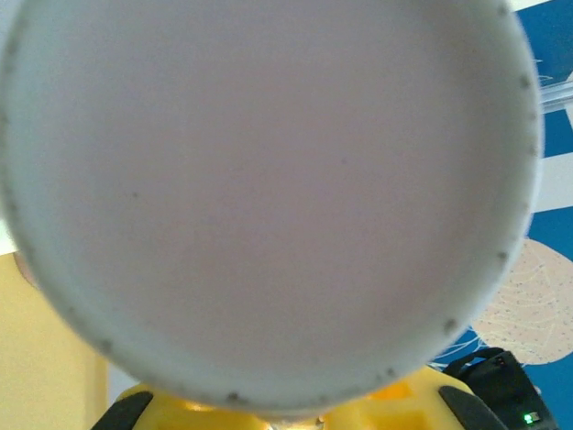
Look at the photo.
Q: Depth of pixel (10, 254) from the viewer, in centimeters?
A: ~31.9 cm
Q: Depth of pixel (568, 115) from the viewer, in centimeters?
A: ~74.1 cm
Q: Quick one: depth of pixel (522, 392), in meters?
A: ~0.265 m
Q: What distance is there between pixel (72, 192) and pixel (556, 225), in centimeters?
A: ~86.7 cm
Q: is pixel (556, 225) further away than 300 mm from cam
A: yes
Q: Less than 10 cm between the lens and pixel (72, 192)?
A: yes
